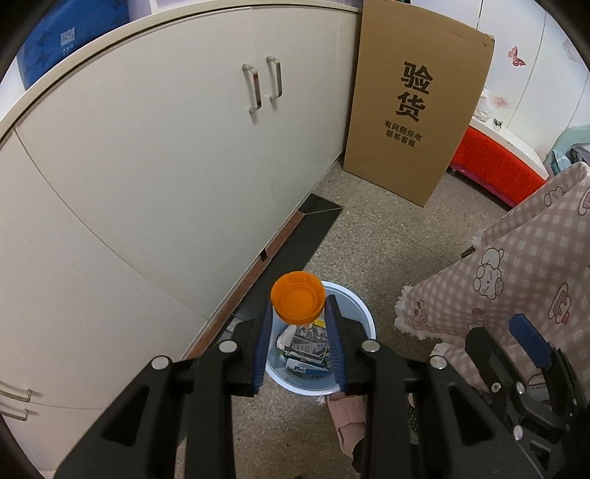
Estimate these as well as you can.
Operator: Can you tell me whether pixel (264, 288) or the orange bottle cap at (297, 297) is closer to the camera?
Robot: the orange bottle cap at (297, 297)
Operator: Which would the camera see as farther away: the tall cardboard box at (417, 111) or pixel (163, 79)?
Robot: the tall cardboard box at (417, 111)
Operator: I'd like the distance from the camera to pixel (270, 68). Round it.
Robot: 0.33 m
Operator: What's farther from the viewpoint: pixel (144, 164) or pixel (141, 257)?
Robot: pixel (141, 257)
